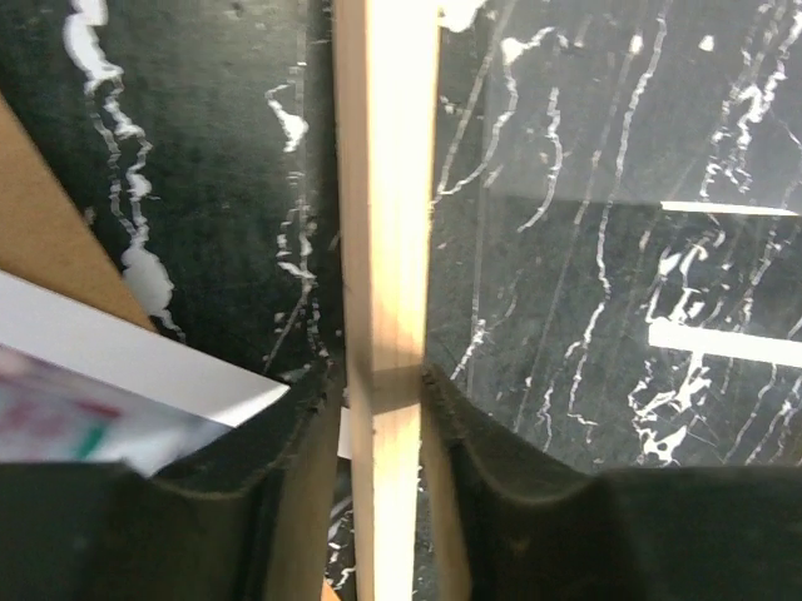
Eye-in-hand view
[request] How far would my fingertips travel in a straight line to get to the wood strip at x=384, y=28 (millimeters)? Number only.
[reply] 84
